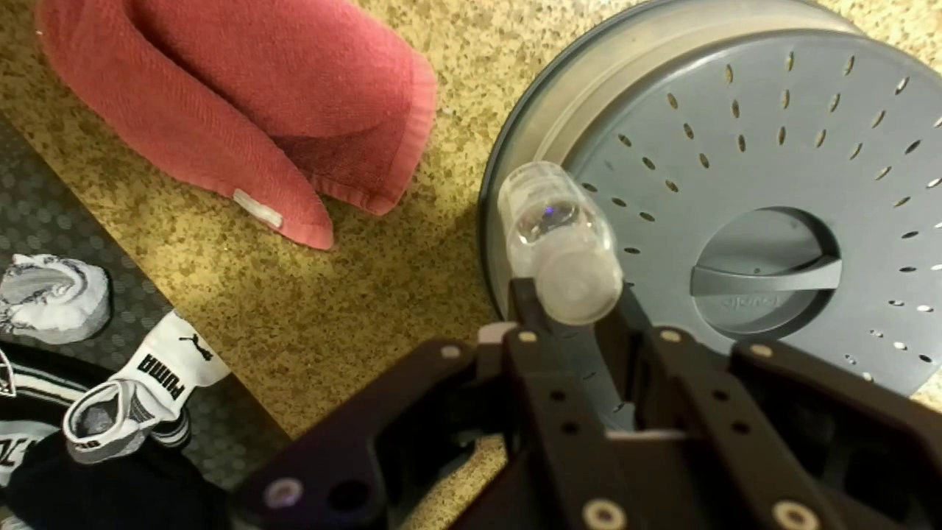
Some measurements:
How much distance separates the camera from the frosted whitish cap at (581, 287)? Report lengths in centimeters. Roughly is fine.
Approximately 15 centimeters.
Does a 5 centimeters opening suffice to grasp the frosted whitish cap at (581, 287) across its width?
Yes.
